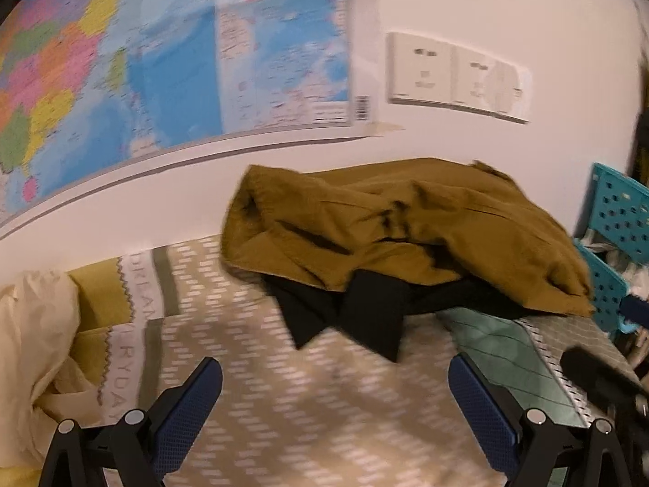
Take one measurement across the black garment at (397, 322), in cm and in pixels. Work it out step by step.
Physical size ≈ 7.2 cm
Edge pixels: (395, 361), (400, 280)
Size in the image = √((400 − 395)² + (361 − 280)²) = 81 px
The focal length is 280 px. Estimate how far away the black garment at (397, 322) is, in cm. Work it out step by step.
Depth = focal length × physical size / size in the image = 280 × 7.2 / 81 = 24.9 cm
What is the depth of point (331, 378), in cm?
22.2
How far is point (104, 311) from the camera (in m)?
0.264
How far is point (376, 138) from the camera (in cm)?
29.2
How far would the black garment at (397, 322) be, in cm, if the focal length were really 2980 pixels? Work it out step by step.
Depth = focal length × physical size / size in the image = 2980 × 7.2 / 81 = 264.9 cm
